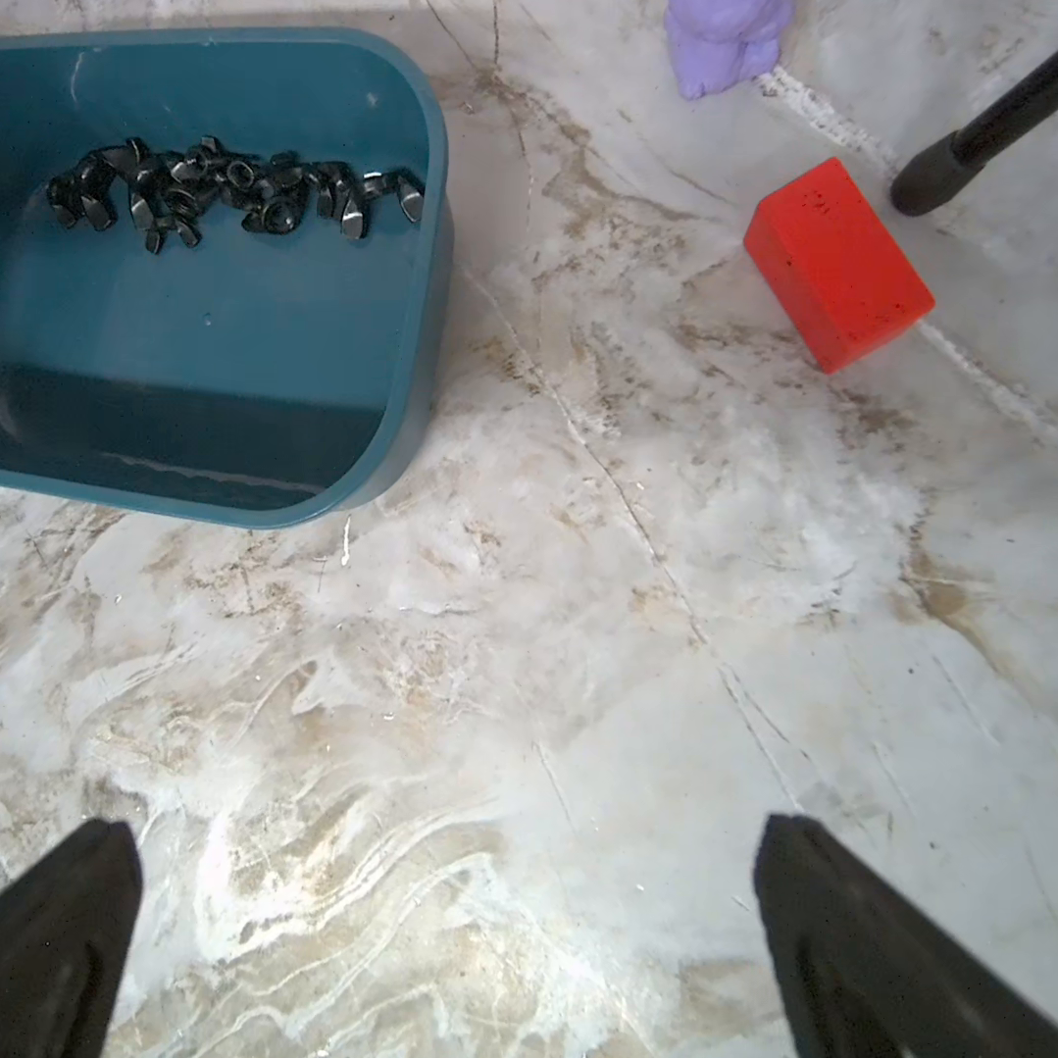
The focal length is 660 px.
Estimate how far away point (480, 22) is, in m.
0.286
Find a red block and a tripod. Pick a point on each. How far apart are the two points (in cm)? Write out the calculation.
Red block: pixel (836, 262), depth ≈ 21.3 cm
Tripod: pixel (1053, 65), depth ≈ 18.1 cm
Offset across the image ≈ 5.8 cm
Depth offset = 21.3 - 18.1 = 3.2 cm
Distance = sqrt(offset across the image^2 + depth offset^2) = sqrt(5.8^2 + 3.2^2) = 6.6 cm
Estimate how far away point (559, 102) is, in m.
0.273
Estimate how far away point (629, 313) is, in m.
0.255
